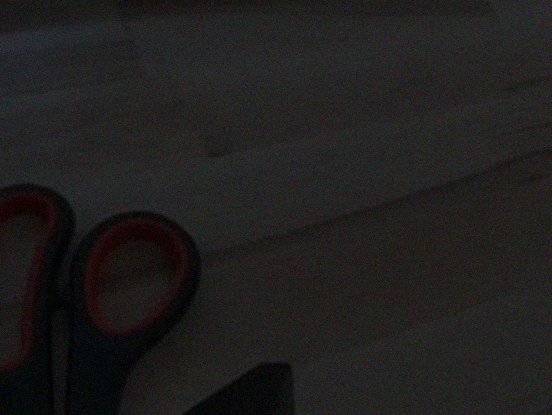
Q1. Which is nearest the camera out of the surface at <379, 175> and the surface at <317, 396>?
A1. The surface at <317, 396>

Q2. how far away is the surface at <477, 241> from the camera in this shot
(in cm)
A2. 30.1 centimetres

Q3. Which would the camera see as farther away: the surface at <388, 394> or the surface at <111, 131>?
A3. The surface at <111, 131>

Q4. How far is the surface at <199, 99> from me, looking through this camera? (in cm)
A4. 31.9 centimetres

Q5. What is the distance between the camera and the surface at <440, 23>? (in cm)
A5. 37.2 centimetres

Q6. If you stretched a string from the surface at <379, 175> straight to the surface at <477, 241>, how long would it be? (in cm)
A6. 4.6 centimetres

